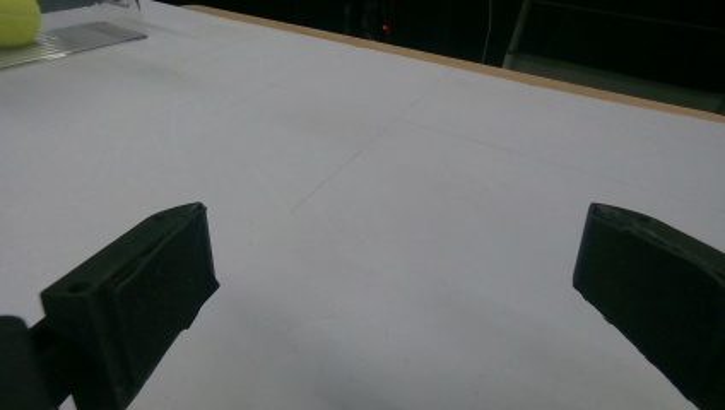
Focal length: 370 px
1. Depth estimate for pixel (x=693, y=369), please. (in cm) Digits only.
6.7
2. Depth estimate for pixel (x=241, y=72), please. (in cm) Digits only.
35.2
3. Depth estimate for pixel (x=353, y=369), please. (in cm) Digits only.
13.3
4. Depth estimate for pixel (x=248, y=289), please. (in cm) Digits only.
15.8
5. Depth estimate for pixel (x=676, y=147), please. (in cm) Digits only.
28.6
